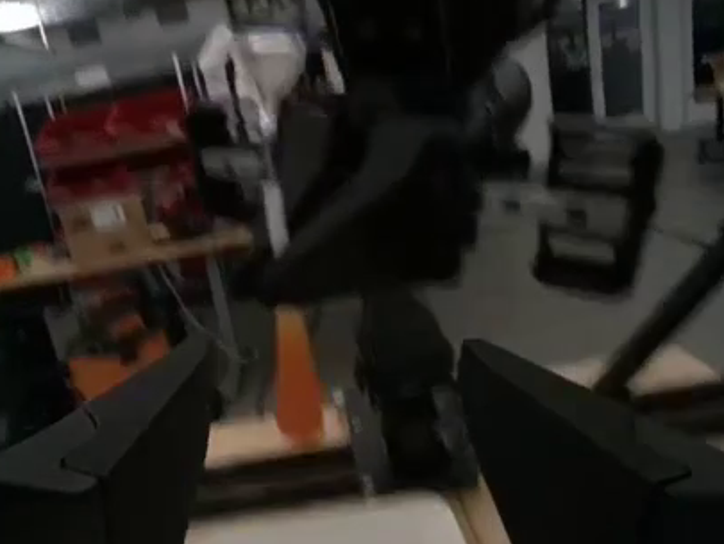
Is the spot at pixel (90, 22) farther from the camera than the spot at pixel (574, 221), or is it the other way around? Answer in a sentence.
Between the spot at pixel (90, 22) and the spot at pixel (574, 221), the more distant from the lens is the spot at pixel (90, 22).
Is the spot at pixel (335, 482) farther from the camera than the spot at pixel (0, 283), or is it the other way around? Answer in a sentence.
Between the spot at pixel (335, 482) and the spot at pixel (0, 283), the more distant from the lens is the spot at pixel (0, 283).
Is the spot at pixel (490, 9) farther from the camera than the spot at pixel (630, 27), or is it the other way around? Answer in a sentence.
Between the spot at pixel (490, 9) and the spot at pixel (630, 27), the more distant from the lens is the spot at pixel (630, 27).
